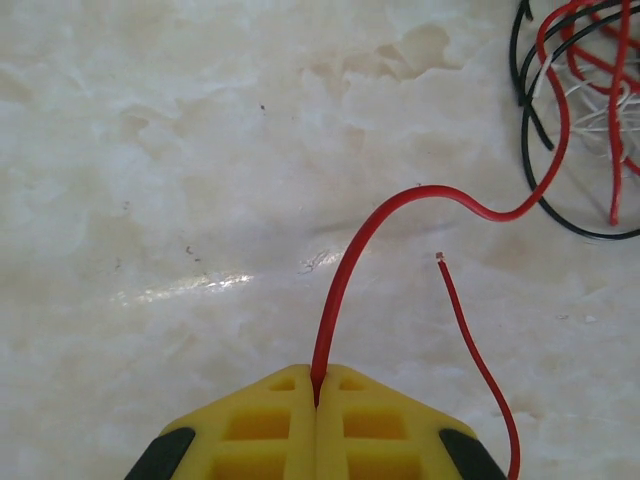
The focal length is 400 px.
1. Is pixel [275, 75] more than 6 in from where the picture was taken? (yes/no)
Yes.
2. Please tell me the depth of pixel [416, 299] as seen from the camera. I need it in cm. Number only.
19.9
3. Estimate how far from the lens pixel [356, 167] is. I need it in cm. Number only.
19.9
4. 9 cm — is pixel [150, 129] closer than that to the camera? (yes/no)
No.
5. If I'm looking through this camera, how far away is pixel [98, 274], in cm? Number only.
18.5
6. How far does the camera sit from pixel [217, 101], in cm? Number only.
19.4
